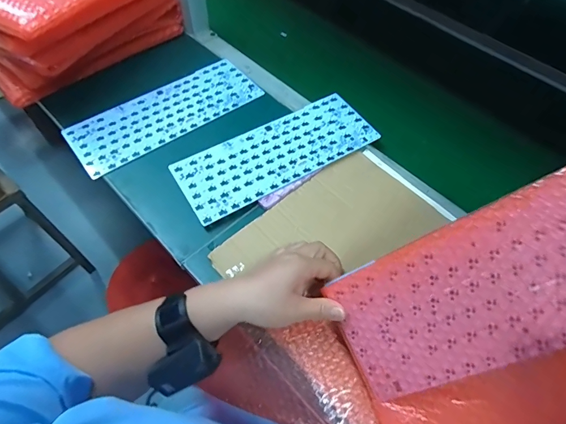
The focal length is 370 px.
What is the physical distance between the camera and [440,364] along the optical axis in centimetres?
34.2

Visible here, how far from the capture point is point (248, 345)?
42.6 cm

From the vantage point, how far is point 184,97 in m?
0.632

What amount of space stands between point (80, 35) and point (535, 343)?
0.702m

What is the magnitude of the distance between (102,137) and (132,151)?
5.7 centimetres

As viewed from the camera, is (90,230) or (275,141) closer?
(275,141)

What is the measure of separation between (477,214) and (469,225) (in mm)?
12

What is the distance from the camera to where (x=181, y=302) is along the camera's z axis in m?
0.383

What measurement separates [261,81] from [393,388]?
52.6cm

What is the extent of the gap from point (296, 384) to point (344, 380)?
0.169 feet

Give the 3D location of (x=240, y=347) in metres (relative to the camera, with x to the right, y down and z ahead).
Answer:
(-0.048, 0.153, 0.425)

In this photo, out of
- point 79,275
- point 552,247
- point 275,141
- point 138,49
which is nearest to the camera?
point 552,247

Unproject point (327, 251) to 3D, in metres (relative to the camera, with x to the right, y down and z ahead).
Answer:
(0.054, 0.048, 0.444)

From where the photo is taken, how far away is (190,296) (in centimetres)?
38.7

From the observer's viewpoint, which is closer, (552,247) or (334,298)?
(552,247)

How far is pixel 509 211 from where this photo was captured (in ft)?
1.012

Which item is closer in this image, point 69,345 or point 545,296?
point 545,296

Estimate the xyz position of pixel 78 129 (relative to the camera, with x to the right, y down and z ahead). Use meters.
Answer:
(-0.321, -0.131, 0.584)

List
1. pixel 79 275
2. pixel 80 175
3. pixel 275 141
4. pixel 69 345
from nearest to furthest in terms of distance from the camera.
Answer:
1. pixel 69 345
2. pixel 275 141
3. pixel 79 275
4. pixel 80 175

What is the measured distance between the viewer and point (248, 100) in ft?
2.097

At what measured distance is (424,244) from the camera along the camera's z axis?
0.345 metres

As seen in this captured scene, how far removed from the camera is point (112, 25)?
1.998 ft

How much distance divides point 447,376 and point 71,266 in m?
1.135
